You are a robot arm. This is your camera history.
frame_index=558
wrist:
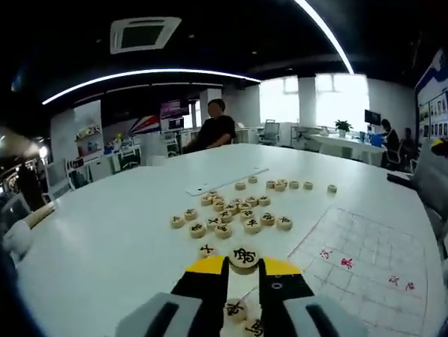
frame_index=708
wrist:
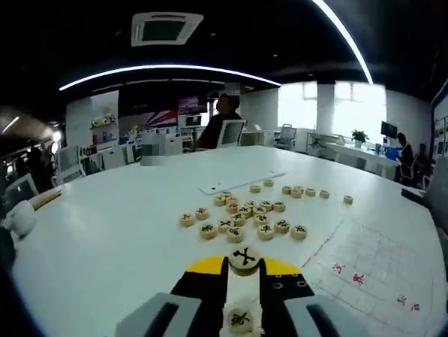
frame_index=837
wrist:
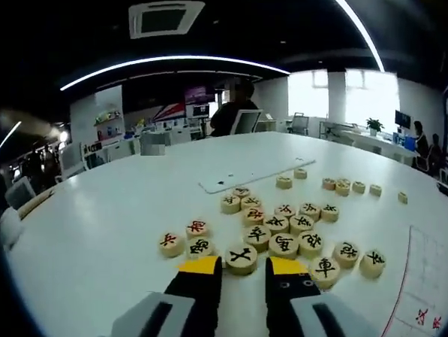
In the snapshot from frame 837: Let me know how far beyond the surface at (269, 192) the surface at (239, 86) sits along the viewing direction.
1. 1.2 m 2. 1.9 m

1

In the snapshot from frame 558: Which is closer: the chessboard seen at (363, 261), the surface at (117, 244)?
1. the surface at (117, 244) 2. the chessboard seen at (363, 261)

2

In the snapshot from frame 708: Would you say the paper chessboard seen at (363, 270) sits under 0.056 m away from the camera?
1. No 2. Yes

1

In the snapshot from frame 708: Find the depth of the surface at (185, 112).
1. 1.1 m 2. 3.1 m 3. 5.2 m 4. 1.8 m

2

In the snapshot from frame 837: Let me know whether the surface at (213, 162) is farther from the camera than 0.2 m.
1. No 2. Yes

2

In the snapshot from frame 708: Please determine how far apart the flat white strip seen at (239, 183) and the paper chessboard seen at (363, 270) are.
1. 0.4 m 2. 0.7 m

1

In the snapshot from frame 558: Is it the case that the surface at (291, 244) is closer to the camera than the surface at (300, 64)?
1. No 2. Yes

2

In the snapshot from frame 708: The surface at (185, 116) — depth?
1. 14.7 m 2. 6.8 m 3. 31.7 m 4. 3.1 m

4

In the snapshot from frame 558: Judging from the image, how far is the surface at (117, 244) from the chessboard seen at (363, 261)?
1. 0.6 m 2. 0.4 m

2

